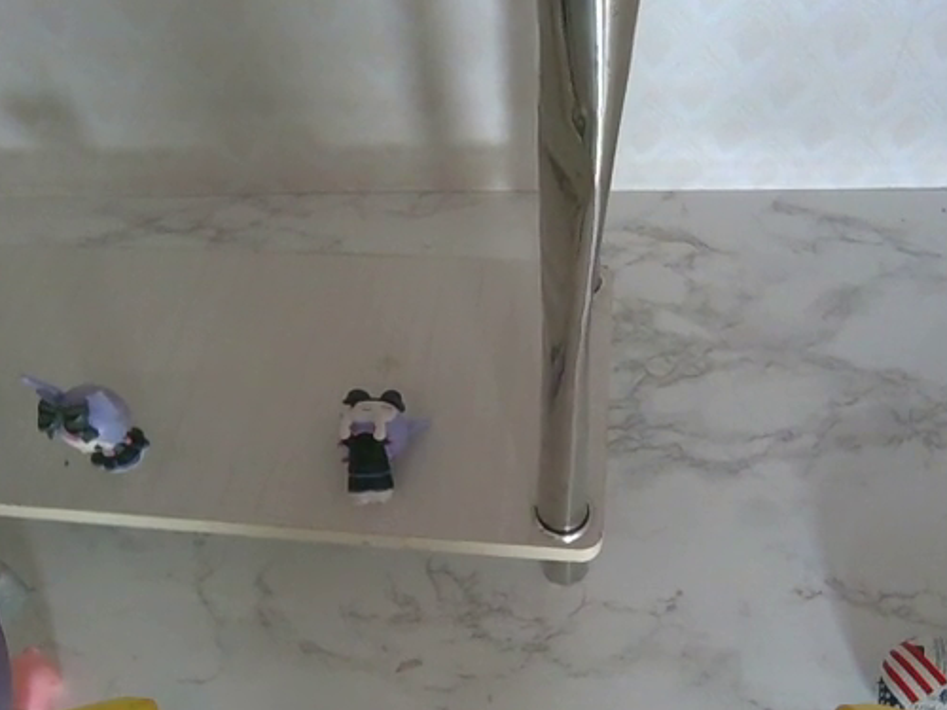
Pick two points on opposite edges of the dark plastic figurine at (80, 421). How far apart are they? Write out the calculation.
Real span ≈ 3.5 cm
Edges: (67, 444), (101, 387)
Span in the image = sqrt((101 - 67)^2 + (444 - 387)^2) = 66 px
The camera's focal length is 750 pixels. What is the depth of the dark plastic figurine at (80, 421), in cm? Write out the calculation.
Depth = focal length * real span / span in the image = 750 * 3.5 / 66 = 39.8 cm
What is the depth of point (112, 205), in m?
0.634
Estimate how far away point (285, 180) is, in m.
0.615
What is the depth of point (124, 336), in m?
0.465
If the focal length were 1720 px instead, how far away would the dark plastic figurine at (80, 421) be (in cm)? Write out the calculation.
Depth = focal length * real span / span in the image = 1720 * 3.5 / 66 = 91.2 cm
